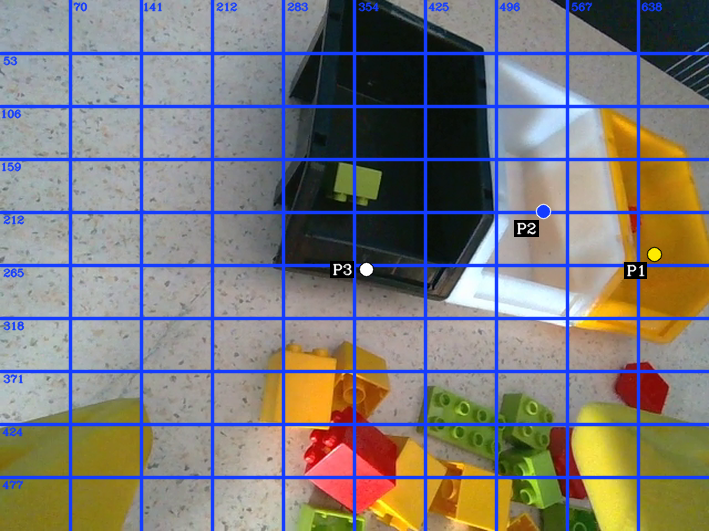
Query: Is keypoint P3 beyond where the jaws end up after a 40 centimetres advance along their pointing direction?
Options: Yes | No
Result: No
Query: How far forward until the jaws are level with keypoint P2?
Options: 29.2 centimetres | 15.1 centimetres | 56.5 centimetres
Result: 29.2 centimetres
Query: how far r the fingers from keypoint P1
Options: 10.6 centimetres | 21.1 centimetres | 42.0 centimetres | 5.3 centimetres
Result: 42.0 centimetres
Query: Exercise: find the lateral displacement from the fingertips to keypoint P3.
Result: 0.3 centimetres right.
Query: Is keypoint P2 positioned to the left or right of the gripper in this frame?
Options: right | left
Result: right
